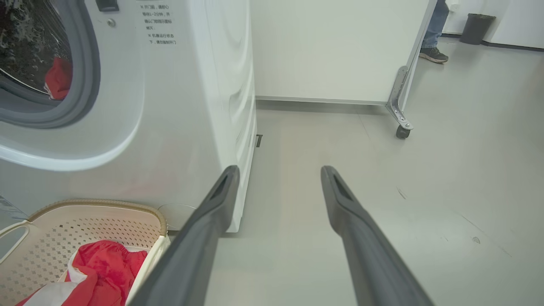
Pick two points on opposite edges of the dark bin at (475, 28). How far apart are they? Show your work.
Physical size ~ 22.4 cm
Endpoints: (465, 25), (486, 32)
Size in pixels = sqrt((486 - 465)**2 + (32 - 25)**2) = 22 px
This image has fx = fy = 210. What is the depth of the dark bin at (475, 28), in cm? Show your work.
Distance = focal length * physical size / size in pixels = 210 * 22.4 / 22 = 213.8 cm
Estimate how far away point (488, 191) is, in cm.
56.3
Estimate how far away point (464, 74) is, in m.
1.325
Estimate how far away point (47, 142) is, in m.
0.321
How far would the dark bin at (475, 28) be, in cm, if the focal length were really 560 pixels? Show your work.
Distance = focal length * physical size / size in pixels = 560 * 22.4 / 22 = 570.2 cm
